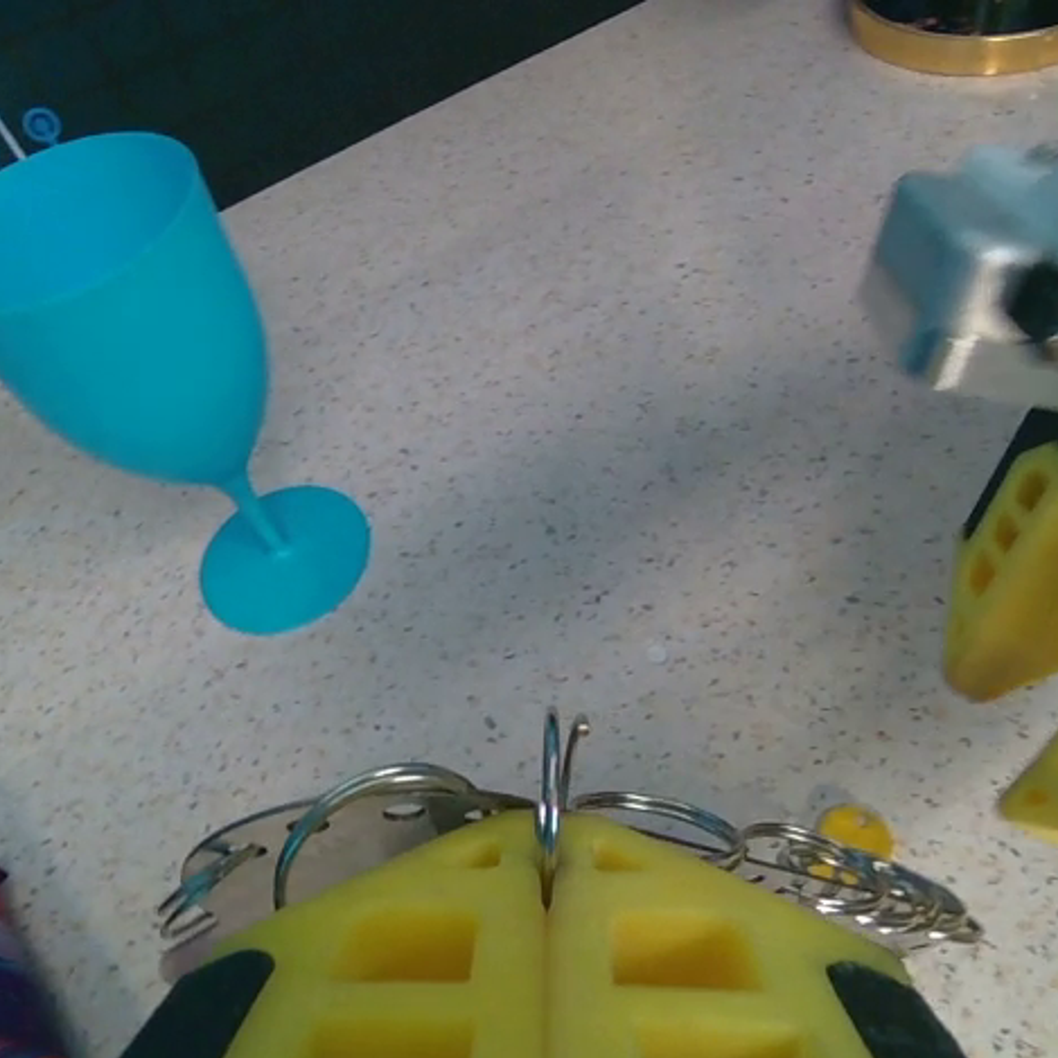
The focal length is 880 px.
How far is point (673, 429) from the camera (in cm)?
37.7
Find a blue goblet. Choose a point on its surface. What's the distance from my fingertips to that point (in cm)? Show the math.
Where the fingertips would meet: at (548, 862), depth ≈ 9.3 cm
Blue goblet: at (131, 339), depth ≈ 23.3 cm
Forward = object depth − fingertip depth = 23.3 − 9.3 = 14.0 cm
Right of the fingertips ≈ -10.9 cm
Down from the fingertips ≈ -8.8 cm
Distance = √(forward² + right² + down²) = √(14.0² + (-10.9)² + (-8.8)²) = 19.8 cm
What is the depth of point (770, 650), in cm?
30.8
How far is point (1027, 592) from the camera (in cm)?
19.3
